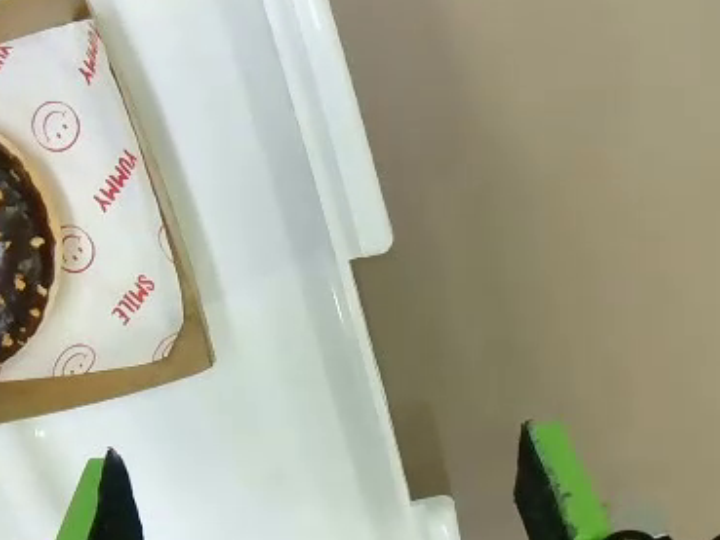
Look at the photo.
Operator: Estimate the distance between the camera and the spot at pixel 272,250.
a) 15.1cm
b) 6.5cm
c) 23.1cm
d) 9.9cm
Robot: c
Operator: Distance of the spot at pixel 568,57 from the lens?
a) 48.2cm
b) 5.6cm
c) 23.5cm
d) 11.4cm
Robot: c
Operator: How much is the distance from the spot at pixel 666,242 to the spot at pixel 272,250?
a) 21.9cm
b) 15.2cm
c) 10.6cm
Robot: b
Operator: The spot at pixel 666,242 closer than 11cm to the lens?
a) Yes
b) No
Robot: b
